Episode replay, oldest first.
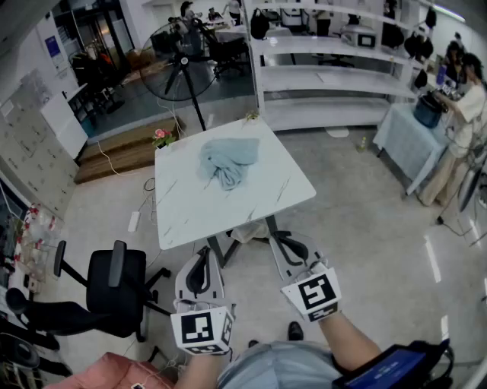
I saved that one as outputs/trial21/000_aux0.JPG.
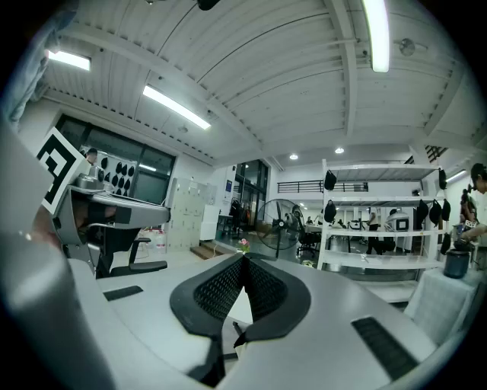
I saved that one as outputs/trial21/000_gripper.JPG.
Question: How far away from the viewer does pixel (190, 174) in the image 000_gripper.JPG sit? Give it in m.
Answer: 3.24

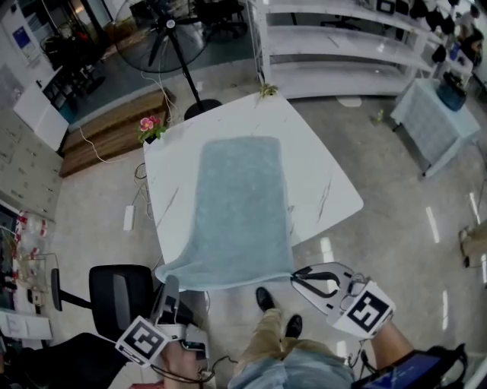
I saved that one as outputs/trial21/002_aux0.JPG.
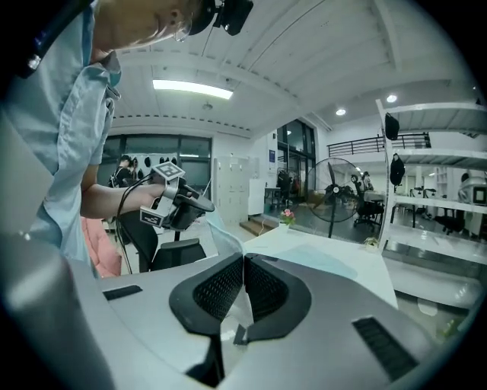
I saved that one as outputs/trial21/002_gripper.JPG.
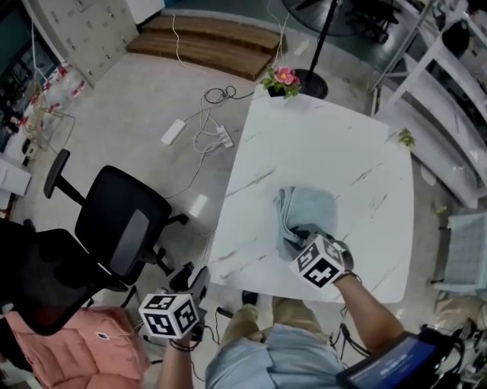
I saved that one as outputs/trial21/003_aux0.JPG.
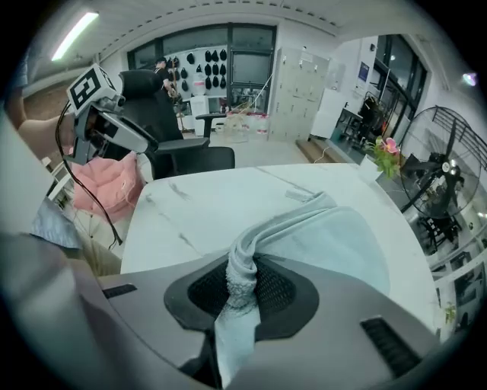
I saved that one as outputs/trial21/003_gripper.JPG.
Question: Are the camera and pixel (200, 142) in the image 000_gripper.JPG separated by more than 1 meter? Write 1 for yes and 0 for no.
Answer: 1

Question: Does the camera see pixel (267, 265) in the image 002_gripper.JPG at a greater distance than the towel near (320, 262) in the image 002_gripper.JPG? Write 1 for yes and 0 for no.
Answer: 0

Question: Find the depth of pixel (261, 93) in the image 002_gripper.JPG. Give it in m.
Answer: 1.77

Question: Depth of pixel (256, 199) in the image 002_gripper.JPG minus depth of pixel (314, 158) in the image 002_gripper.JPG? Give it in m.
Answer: -2.26

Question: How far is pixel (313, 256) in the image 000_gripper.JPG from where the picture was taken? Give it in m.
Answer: 2.32

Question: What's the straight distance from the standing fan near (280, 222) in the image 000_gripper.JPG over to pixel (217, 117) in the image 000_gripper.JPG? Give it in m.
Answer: 2.23

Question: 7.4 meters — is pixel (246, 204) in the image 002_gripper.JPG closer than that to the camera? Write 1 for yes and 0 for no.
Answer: 1

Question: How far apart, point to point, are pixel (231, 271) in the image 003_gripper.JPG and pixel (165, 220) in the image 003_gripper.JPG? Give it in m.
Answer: 0.13

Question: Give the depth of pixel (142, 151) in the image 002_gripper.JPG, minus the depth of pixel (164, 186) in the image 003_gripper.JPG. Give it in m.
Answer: 2.22

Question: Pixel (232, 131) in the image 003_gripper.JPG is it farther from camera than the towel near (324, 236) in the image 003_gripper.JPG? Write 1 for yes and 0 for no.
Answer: 1

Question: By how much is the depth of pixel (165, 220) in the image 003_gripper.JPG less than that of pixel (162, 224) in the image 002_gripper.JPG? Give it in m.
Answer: 0.06

